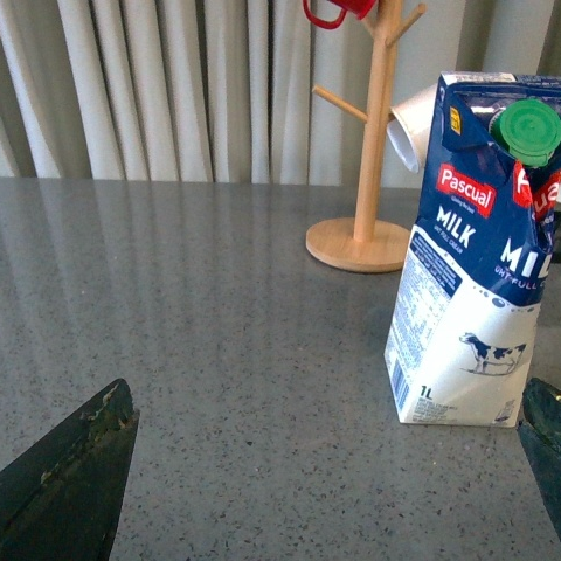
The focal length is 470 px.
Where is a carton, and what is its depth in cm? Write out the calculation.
Pixel: (458, 351)
Endpoints: (455, 423), (524, 76)
Span in pixels = sqrt((524 - 455)^2 + (423 - 76)^2) = 354 px
True span ≈ 20.0 cm
Depth = focal length * true span / span in pixels = 470 * 20.0 / 354 = 26.6 cm
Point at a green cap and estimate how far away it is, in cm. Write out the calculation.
Pixel: (528, 131)
Endpoints: (506, 109), (553, 151)
Span in pixels = sqrt((553 - 506)^2 + (151 - 109)^2) = 63 px
True span ≈ 2.9 cm
Depth = focal length * true span / span in pixels = 470 * 2.9 / 63 = 21.6 cm
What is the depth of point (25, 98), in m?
0.674
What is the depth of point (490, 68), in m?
0.655
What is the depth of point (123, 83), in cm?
65.3
